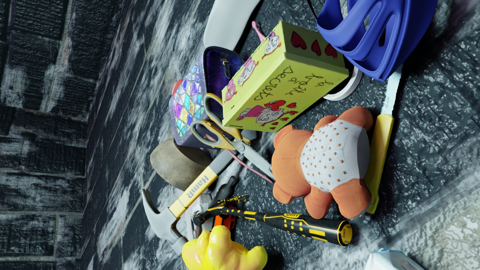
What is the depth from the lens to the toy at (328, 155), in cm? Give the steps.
Opposite edges: (351, 107), (351, 218)
Physical size across the line of sight ≈ 16.7 cm
Size in pixels = 218 - 107 = 111 px
Focal length ≈ 340 px
Distance = focal length × physical size / size in pixels = 340 × 16.7 / 111 = 51.2 cm
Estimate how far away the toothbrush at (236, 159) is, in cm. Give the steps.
Opposite edges: (205, 135), (271, 183)
Physical size across the line of sight ≈ 16.8 cm
Size in pixels = √((271 - 205)² + (183 - 135)²) = 82 px
Distance = focal length × physical size / size in pixels = 340 × 16.8 / 82 = 69.7 cm
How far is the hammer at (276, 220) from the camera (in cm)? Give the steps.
Opposite edges: (196, 215), (351, 237)
Physical size across the line of sight ≈ 27.6 cm
Size in pixels = √((351 - 196)² + (237 - 215)²) = 157 px
Distance = focal length × physical size / size in pixels = 340 × 27.6 / 157 = 59.8 cm
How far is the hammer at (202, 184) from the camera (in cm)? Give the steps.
Opposite edges: (257, 131), (175, 252)
Physical size across the line of sight ≈ 32.0 cm
Size in pixels = √((257 - 175)² + (252 - 131)²) = 146 px
Distance = focal length × physical size / size in pixels = 340 × 32.0 / 146 = 74.5 cm
